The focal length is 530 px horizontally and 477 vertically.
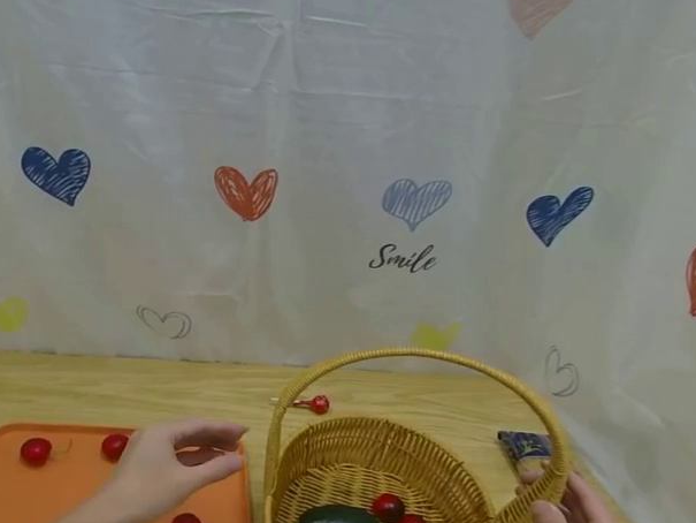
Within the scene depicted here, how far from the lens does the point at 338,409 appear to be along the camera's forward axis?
0.742 metres

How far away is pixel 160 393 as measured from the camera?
68.6 cm

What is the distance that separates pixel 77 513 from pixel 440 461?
417 mm

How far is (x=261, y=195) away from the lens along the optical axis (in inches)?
23.75

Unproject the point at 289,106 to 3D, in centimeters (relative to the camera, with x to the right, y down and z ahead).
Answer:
(-6.1, -17.2, 55.4)

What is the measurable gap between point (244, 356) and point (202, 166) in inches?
13.39

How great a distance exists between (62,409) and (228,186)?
0.374 m

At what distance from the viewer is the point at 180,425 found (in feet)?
1.338

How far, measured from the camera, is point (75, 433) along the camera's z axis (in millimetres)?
566

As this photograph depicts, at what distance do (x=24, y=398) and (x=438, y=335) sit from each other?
1.917 feet

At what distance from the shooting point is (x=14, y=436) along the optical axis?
1.777ft

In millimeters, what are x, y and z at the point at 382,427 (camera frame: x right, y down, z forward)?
(40, 218, 638)

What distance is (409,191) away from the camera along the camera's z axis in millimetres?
656

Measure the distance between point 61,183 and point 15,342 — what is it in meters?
0.306

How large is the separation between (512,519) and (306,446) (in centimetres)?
21.9

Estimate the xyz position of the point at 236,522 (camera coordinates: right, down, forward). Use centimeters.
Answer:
(-11.4, 30.4, 52.7)

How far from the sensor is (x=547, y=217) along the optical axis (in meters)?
0.731

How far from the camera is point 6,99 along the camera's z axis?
49.9cm
